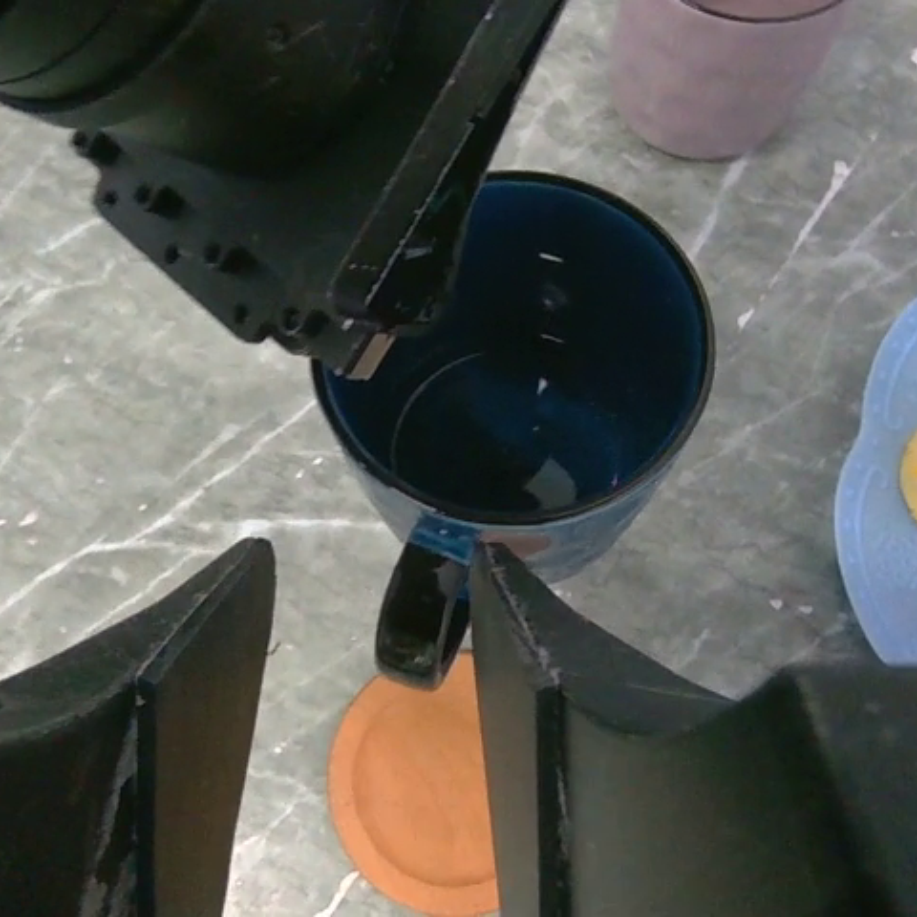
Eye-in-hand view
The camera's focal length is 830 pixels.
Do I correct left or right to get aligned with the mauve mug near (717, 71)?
right
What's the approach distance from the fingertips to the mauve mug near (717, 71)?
0.22 meters
